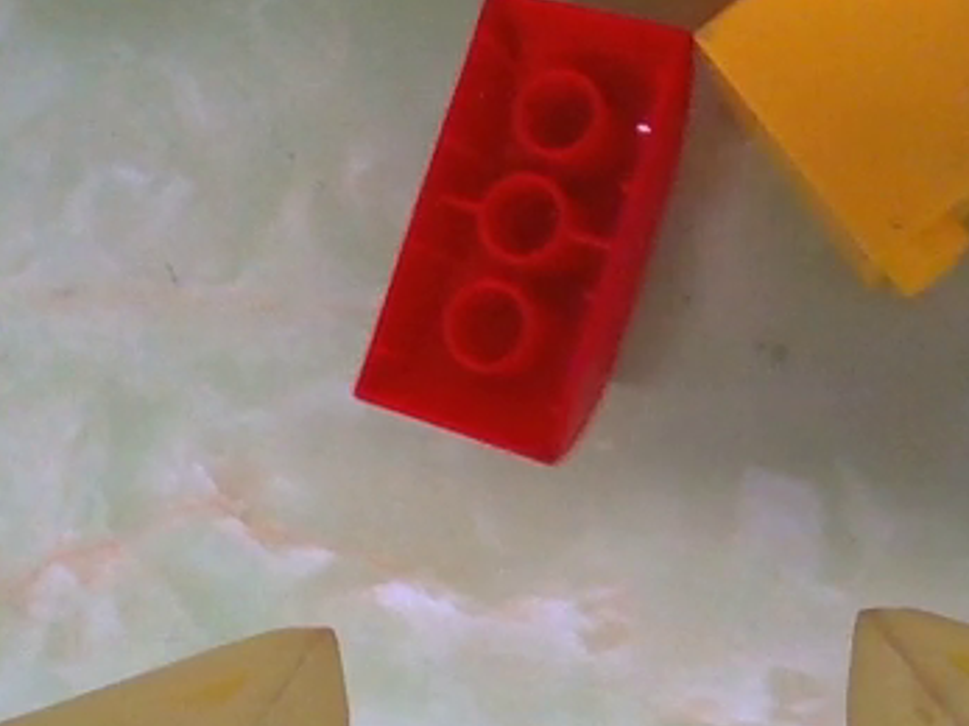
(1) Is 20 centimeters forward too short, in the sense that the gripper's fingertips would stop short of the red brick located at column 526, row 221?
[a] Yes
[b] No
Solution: b
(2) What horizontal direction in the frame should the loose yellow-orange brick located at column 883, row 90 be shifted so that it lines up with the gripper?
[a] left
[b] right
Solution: a
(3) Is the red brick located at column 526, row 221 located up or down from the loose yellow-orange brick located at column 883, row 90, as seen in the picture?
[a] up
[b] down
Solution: b
